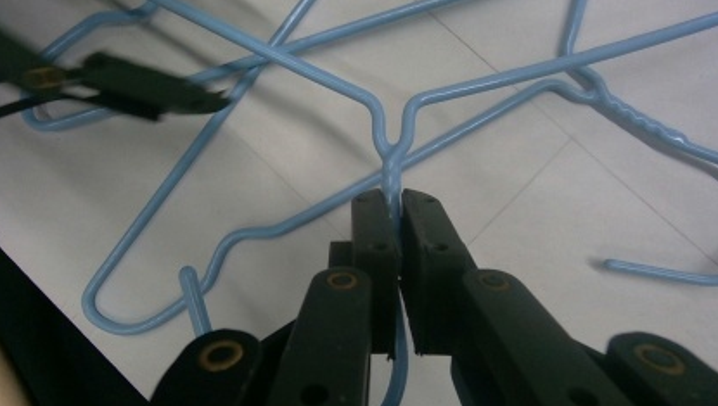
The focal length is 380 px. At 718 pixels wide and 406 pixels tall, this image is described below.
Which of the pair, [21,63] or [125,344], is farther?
[125,344]

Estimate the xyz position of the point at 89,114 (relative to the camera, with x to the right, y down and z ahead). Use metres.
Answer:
(-0.118, -0.039, 0.163)

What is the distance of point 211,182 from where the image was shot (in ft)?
0.522

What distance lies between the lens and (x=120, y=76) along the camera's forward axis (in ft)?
0.315

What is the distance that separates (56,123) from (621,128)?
9.32 inches

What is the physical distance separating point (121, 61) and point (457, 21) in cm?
12.3

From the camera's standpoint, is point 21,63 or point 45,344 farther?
point 45,344

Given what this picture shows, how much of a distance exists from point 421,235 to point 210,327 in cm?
11.7

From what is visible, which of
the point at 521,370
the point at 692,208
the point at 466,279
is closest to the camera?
the point at 521,370

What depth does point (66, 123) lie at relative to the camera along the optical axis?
163 millimetres

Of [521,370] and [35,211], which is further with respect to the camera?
[35,211]

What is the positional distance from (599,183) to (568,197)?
0.52 inches

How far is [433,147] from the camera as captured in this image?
152 millimetres

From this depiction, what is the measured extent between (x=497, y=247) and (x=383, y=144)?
63mm

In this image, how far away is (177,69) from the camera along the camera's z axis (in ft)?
0.529

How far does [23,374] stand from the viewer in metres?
0.168

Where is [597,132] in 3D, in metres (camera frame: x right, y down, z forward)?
(0.095, -0.028, 0.149)

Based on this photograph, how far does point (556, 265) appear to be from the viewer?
0.149 metres

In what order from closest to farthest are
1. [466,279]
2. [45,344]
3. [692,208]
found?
[466,279] → [692,208] → [45,344]

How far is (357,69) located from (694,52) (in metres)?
0.132

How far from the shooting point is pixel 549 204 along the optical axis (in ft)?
0.491

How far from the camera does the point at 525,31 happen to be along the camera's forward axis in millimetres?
152

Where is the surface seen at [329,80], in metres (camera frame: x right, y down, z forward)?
(-0.011, -0.046, 0.142)
